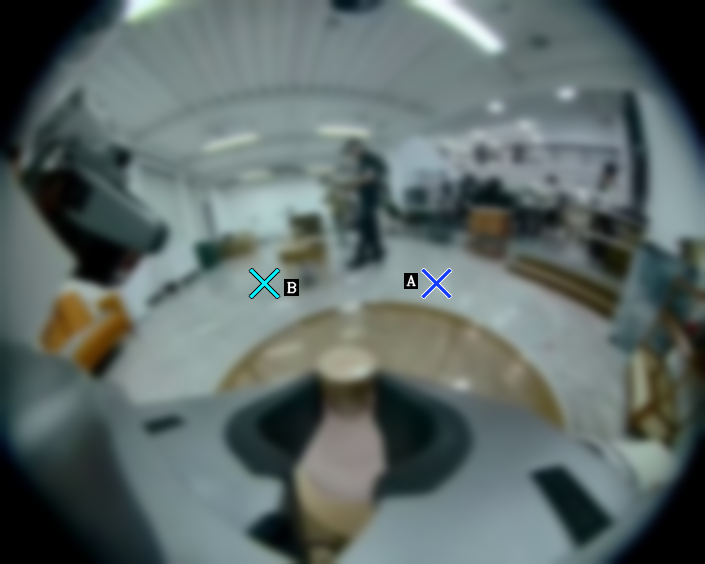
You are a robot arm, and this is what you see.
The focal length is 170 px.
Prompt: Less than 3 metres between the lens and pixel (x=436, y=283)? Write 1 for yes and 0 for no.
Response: 1

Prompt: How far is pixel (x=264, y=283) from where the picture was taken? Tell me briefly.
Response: It's about 1.95 metres away.

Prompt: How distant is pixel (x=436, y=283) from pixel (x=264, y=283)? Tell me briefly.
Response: 1.97 metres or so.

